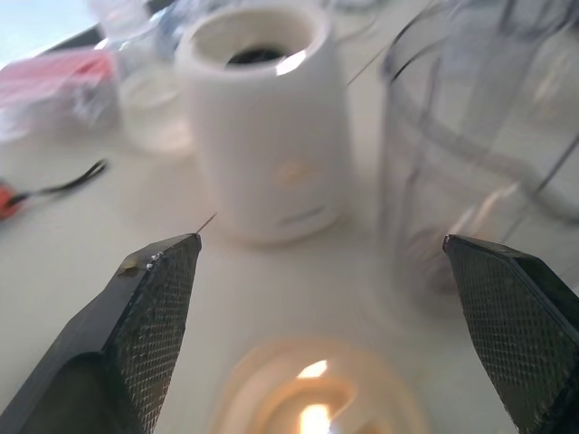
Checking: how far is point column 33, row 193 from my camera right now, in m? 0.39
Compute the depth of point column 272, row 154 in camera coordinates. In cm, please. 24
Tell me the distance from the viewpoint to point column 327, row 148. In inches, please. 10
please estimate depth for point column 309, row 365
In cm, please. 24
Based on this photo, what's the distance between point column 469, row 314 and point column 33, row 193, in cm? 44
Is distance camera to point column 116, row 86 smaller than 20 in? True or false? true
